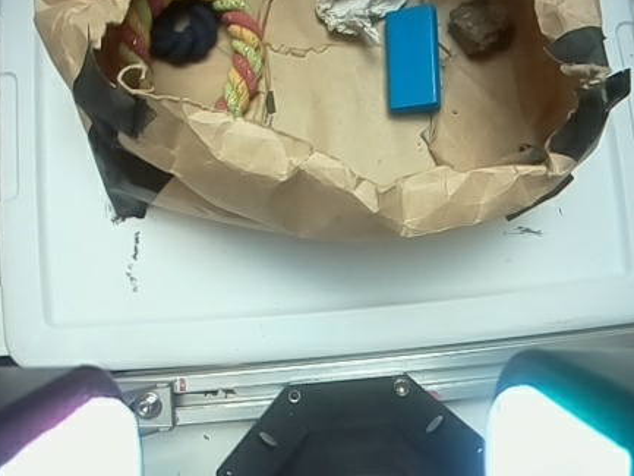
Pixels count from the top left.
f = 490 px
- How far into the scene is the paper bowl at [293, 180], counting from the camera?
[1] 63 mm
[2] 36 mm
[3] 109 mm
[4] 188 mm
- [4] 188 mm
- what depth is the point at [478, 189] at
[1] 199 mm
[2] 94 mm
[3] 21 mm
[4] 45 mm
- [1] 199 mm
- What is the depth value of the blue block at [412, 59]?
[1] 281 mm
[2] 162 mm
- [1] 281 mm
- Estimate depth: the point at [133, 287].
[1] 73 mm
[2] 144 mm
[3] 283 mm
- [3] 283 mm
